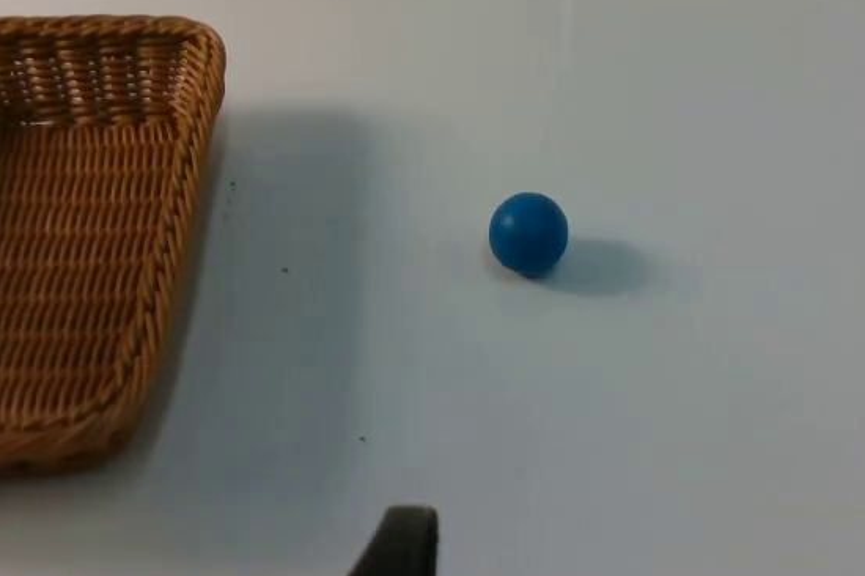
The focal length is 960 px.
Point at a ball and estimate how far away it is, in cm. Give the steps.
Position in the image: (529, 233)
Edges: (510, 270), (546, 197)
Apparent size = sqrt((546 - 510)**2 + (270 - 197)**2) = 81 px
Physical size ~ 4.3 cm
Distance = focal length * physical size / apparent size = 960 * 4.3 / 81 = 51.0 cm
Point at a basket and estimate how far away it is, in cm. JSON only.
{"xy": [84, 228], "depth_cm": 52.7}
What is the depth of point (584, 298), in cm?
50.8
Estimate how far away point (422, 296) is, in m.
0.51
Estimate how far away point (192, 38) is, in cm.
54.7
